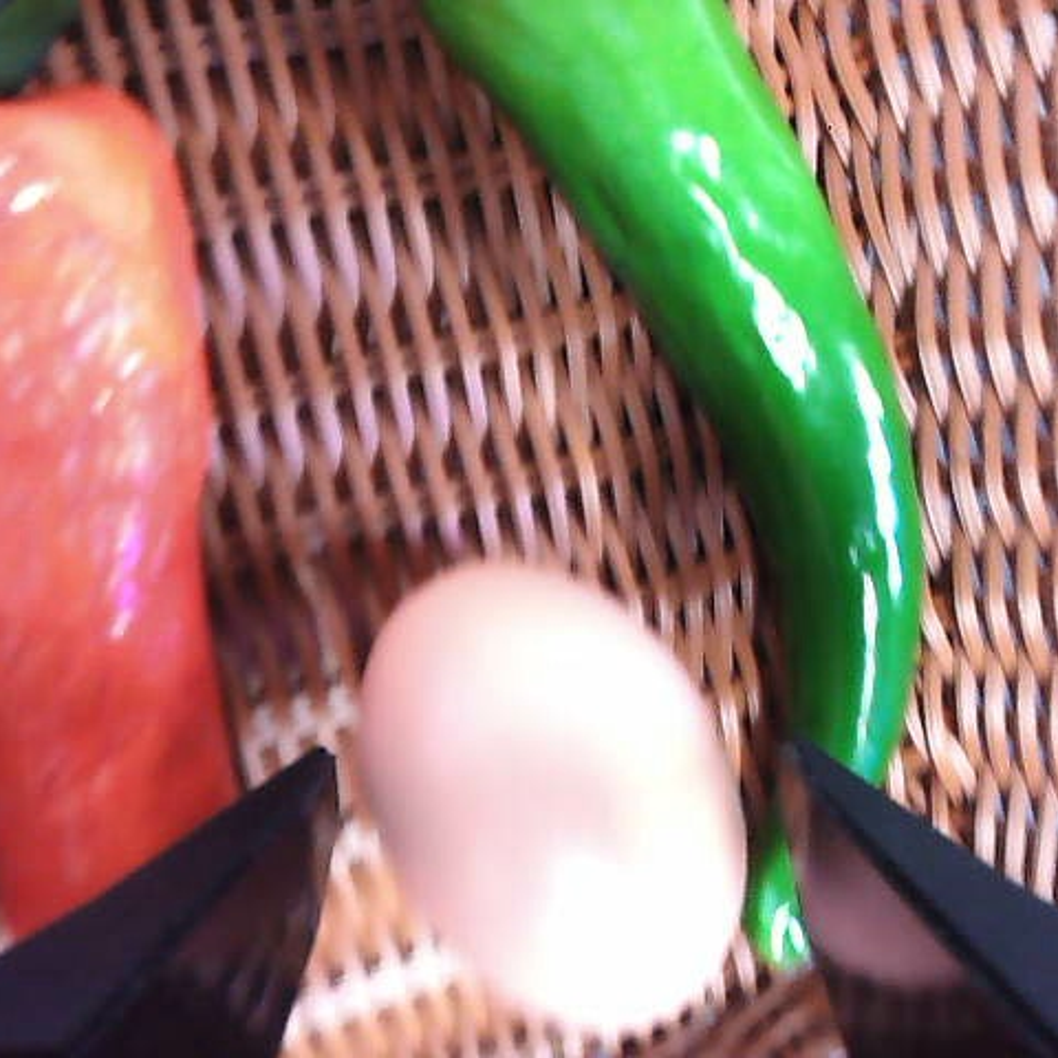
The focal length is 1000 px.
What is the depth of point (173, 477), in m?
0.11
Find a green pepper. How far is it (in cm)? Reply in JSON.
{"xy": [779, 395], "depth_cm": 12.9}
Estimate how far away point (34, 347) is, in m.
0.10
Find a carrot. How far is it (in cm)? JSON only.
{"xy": [31, 510], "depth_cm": 10.1}
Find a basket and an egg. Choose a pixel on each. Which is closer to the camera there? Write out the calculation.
Basket: at (459, 417), depth: about 14.5 cm
Egg: at (549, 818), depth: about 11.3 cm
Comparison: 11.3 < 14.5
Closer: egg
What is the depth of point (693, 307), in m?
0.13
